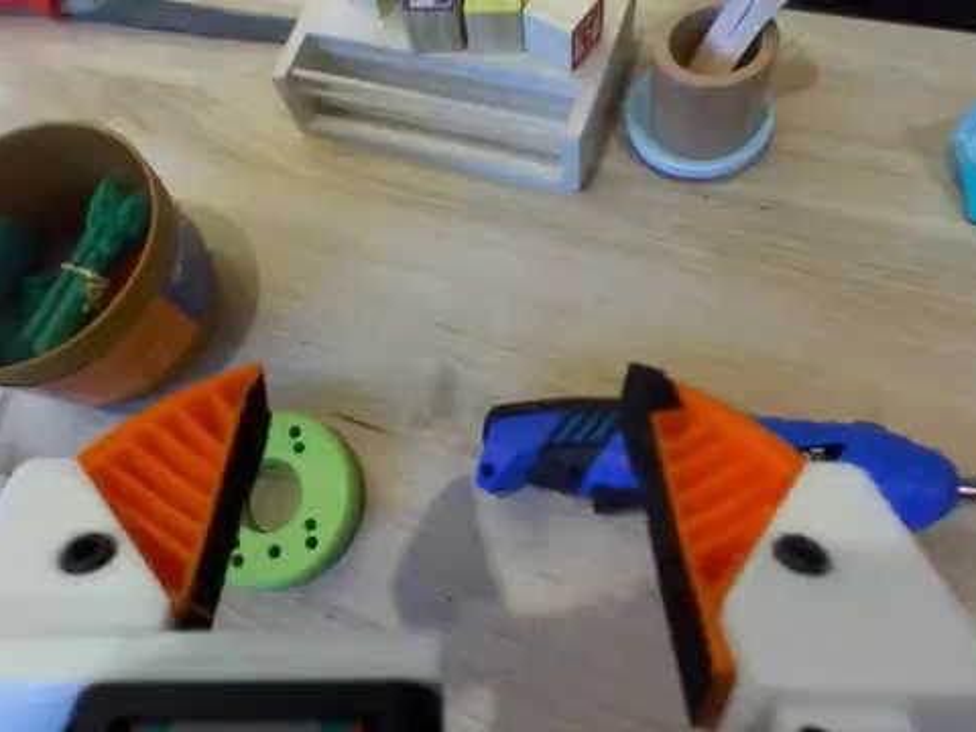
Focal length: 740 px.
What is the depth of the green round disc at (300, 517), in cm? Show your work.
Real size ≈ 8.1 cm
Endpoints: (280, 587), (327, 427)
Apparent size = √((327 - 280)² + (587 - 427)²) = 167 px
Distance = focal length · real size / apparent size = 740 · 8.1 / 167 = 35.9 cm
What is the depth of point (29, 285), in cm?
38.4
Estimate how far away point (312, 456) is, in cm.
37.9
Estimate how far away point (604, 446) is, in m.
0.335
